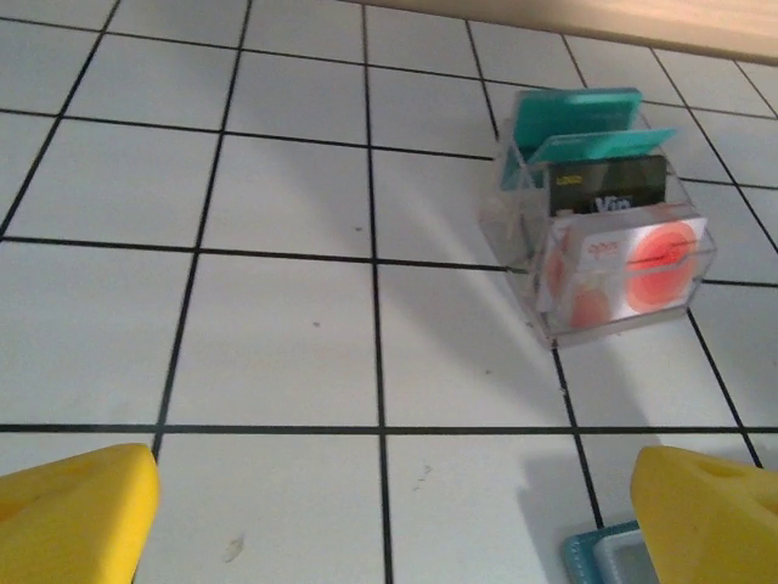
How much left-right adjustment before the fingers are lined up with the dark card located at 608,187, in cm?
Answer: 12.5 centimetres right
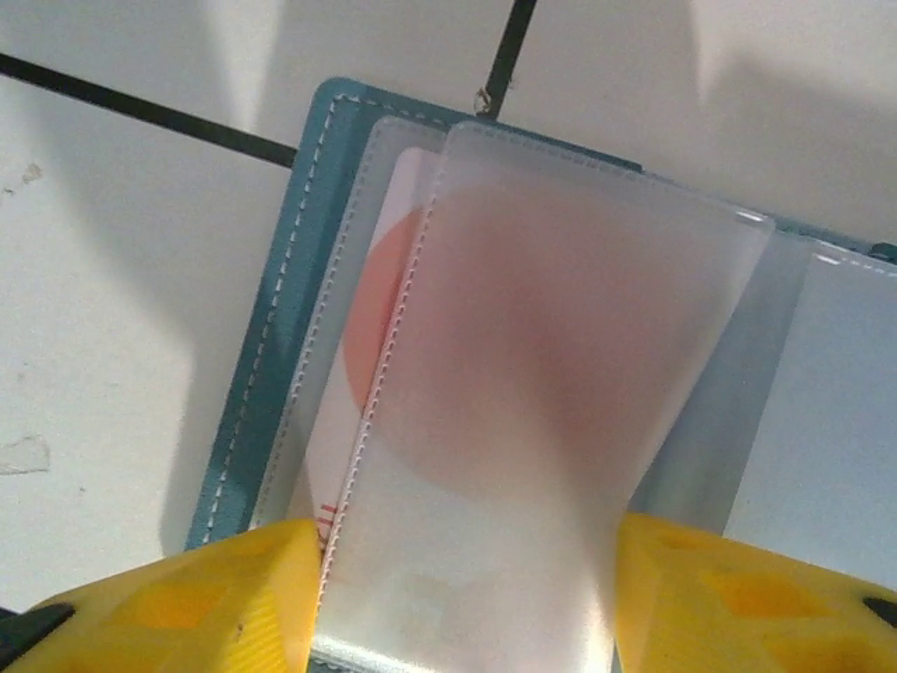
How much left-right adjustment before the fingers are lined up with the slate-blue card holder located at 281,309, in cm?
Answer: 3.2 centimetres left
